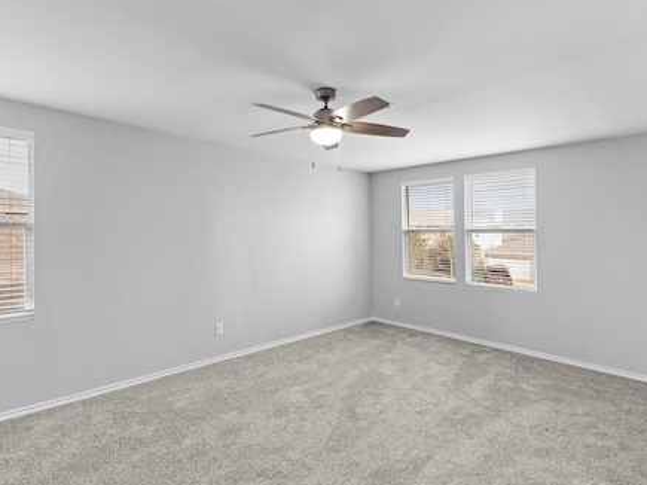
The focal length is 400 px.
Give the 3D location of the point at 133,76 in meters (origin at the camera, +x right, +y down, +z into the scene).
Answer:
(-1.24, -1.07, 2.61)

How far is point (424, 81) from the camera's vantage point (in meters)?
2.78

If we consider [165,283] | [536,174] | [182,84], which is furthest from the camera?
[536,174]

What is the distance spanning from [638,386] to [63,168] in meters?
5.51

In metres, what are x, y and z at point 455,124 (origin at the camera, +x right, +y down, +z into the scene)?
(1.17, -1.05, 3.78)

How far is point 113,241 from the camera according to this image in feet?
11.6

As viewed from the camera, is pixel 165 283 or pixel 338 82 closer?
pixel 338 82

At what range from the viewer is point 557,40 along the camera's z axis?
7.48 feet

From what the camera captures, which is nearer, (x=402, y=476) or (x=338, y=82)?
(x=402, y=476)

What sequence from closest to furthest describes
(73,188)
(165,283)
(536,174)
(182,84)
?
(182,84) < (73,188) < (165,283) < (536,174)

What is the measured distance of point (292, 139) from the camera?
4229 millimetres

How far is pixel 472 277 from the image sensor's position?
17.7 feet

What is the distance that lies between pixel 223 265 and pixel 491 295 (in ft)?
10.9

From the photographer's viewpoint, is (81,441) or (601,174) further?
(601,174)

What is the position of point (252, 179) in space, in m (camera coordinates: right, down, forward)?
(-0.86, -0.74, 4.77)

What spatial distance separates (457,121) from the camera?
369cm

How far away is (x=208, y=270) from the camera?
14.1 ft

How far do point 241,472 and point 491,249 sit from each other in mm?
4120

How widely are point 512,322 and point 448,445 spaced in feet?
8.92

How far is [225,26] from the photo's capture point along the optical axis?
6.63 feet

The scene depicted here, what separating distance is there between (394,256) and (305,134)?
2.80m

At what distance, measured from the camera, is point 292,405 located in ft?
10.7

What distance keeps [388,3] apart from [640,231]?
12.2 ft
